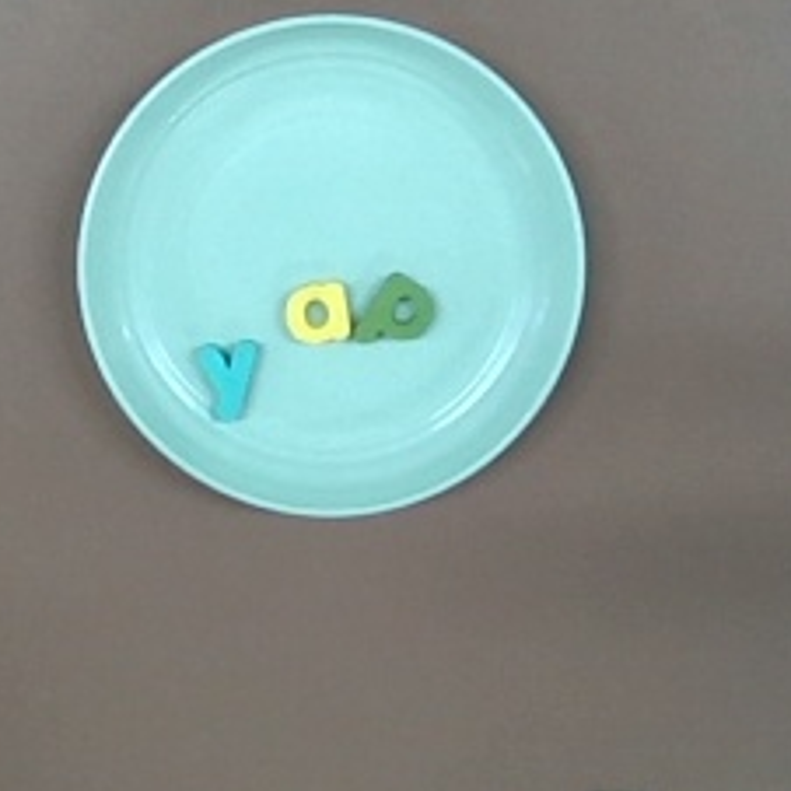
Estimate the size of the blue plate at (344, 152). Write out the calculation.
Physical span ≈ 19.9 cm
Opposite edges: (78, 266), (582, 266)
Span in pixels = 582 − 78 = 504 px
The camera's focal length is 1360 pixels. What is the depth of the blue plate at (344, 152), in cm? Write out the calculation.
Distance from the camera = focal length × physical span ÷ span in pixels = 1360 × 19.9 ÷ 504 = 53.7 cm
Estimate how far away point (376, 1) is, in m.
0.538
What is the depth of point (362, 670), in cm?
59.1
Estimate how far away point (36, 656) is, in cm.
59.4
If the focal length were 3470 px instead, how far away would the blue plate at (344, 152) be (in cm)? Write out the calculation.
Distance from the camera = focal length × physical span ÷ span in pixels = 3470 × 19.9 ÷ 504 = 137.0 cm
